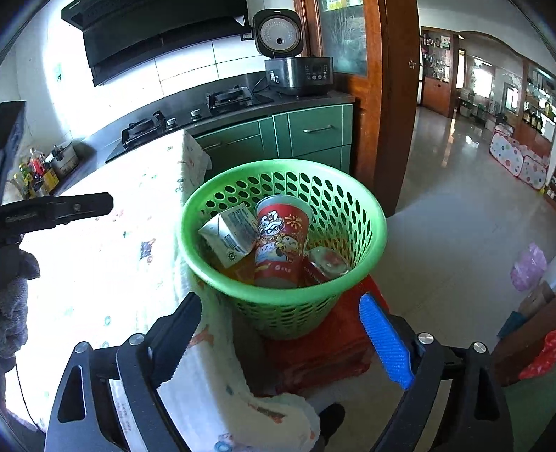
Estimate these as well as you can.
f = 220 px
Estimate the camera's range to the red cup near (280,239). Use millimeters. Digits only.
279
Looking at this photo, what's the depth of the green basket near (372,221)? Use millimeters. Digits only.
271
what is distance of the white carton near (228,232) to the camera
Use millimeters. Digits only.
270
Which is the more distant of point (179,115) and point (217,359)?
point (179,115)
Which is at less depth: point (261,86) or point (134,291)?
point (134,291)
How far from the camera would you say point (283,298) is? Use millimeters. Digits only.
181
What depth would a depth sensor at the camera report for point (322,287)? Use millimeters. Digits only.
187
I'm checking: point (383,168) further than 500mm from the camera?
Yes.
